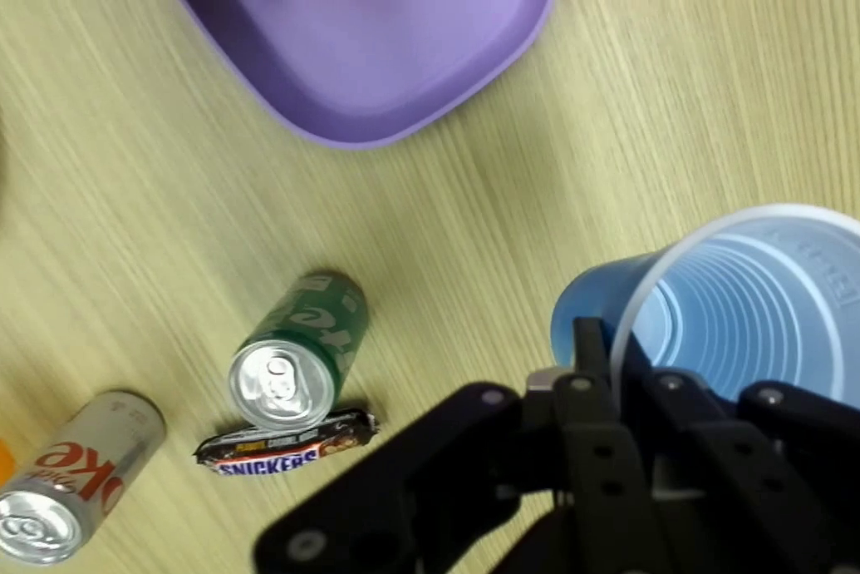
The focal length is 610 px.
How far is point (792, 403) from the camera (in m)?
0.118
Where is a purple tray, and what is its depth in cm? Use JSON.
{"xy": [358, 67], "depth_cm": 34.9}
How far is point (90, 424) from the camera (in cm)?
39.2
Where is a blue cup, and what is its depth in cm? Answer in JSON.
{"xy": [783, 298], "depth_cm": 19.1}
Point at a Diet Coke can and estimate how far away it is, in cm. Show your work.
Pixel: (44, 514)
Edge pixels: (45, 447), (110, 509)
Apparent span = sqrt((110 - 45)**2 + (509 - 447)**2) = 90 px
True span ~ 5.4 cm
Distance = focal length * true span / apparent span = 610 * 5.4 / 90 = 36.6 cm
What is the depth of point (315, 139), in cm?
33.2
